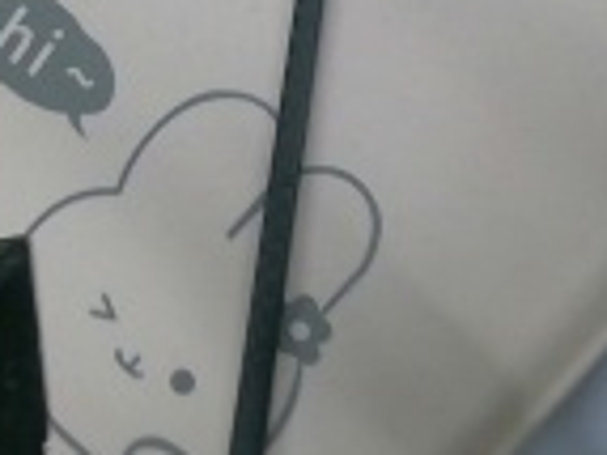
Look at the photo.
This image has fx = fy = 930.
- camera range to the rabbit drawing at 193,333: 17.2 cm.
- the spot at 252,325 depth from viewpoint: 16.9 cm.
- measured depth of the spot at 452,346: 16.6 cm.
